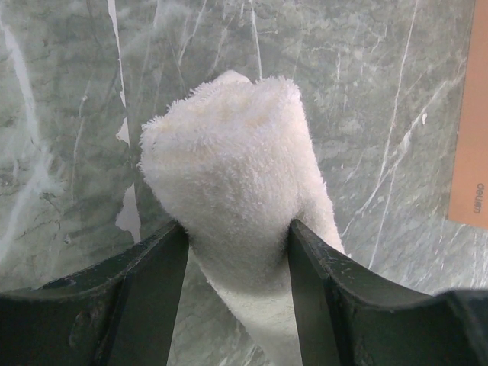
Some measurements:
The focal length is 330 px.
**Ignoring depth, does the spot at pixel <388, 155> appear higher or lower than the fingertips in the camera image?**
higher

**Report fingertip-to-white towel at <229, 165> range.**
roughly 0.04m

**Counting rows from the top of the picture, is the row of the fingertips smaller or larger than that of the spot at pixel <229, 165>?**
larger

